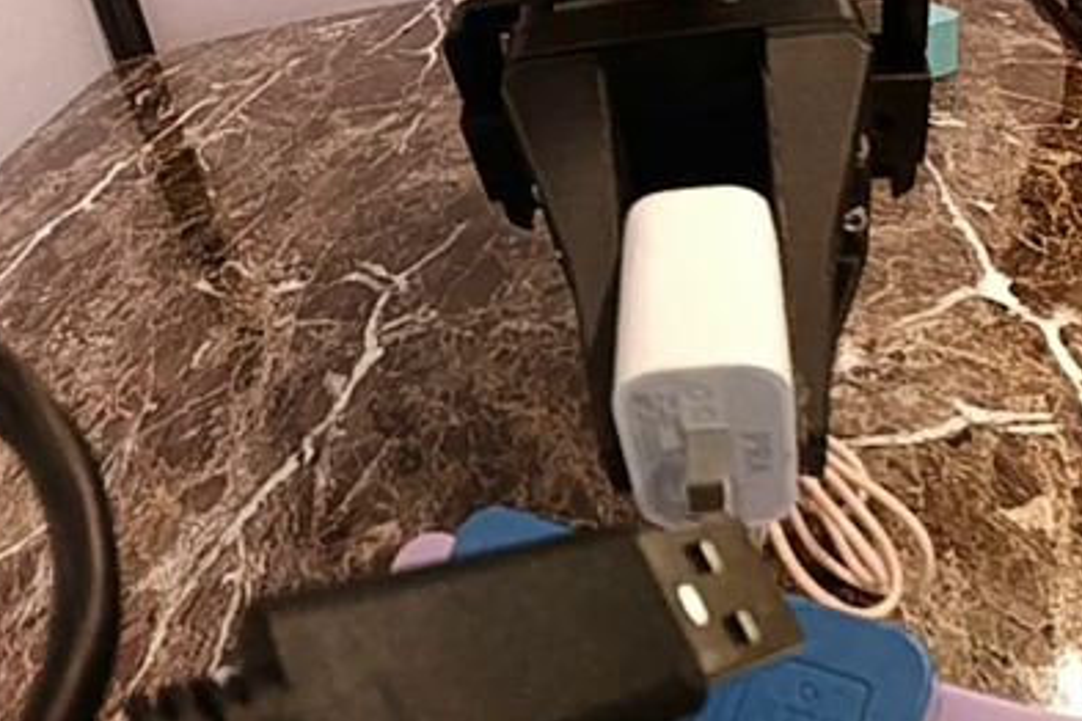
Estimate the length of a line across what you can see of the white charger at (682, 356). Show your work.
Actual size ~ 2.6 cm
Opposite edges: (615, 356), (788, 356)
Size in the image = 788 - 615 = 173 px
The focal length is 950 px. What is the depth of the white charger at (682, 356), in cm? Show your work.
Distance from the camera = focal length * actual size / size in the image = 950 * 2.6 / 173 = 14.3 cm
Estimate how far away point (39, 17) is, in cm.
63.7
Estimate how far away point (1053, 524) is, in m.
0.23
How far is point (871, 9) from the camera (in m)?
0.17
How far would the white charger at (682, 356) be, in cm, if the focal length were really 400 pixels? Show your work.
Distance from the camera = focal length * actual size / size in the image = 400 * 2.6 / 173 = 6.0 cm
